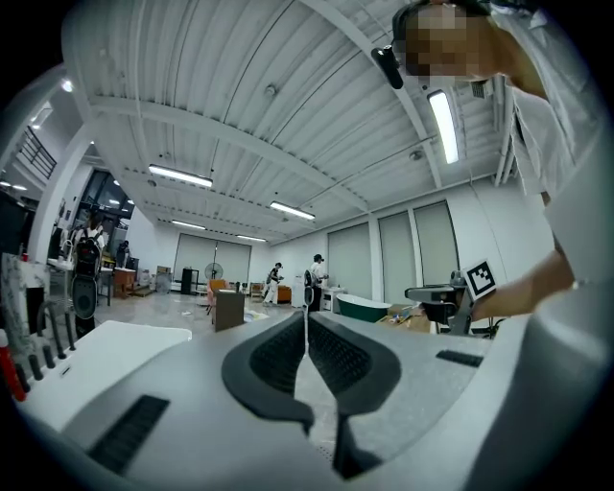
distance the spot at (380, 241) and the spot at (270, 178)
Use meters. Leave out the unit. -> 3.002
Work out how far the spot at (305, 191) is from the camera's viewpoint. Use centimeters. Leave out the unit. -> 311.0
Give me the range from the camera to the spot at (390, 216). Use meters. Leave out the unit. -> 3.365
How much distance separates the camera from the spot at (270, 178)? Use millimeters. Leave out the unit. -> 2693
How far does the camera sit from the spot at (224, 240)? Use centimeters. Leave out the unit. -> 539.5
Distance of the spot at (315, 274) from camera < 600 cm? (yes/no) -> yes
